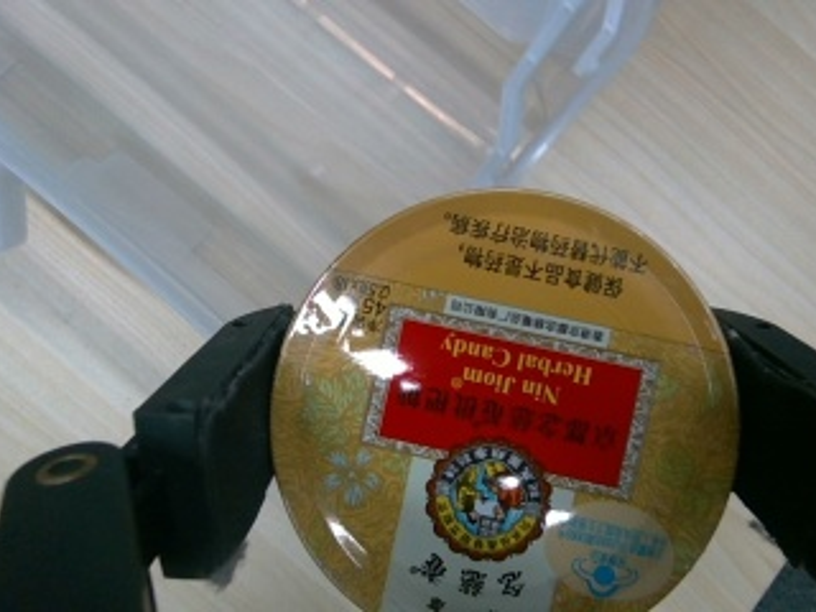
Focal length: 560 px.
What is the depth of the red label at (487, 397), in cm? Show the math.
Physical span ≈ 3.2 cm
Opposite edges: (392, 377), (629, 428)
Apparent span = sqrt((629 - 392)^2 + (428 - 377)^2) = 242 px
Depth = focal length * physical span / apparent span = 560 * 3.2 / 242 = 7.4 cm
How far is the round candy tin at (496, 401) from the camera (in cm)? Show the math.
Physical span ≈ 6.2 cm
Opposite edges: (274, 401), (735, 401)
Apparent span = 735 - 274 = 461 px
Depth = focal length * physical span / apparent span = 560 * 6.2 / 461 = 7.5 cm
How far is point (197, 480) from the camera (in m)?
0.062
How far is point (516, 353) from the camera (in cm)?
7.3
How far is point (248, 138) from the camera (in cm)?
26.4
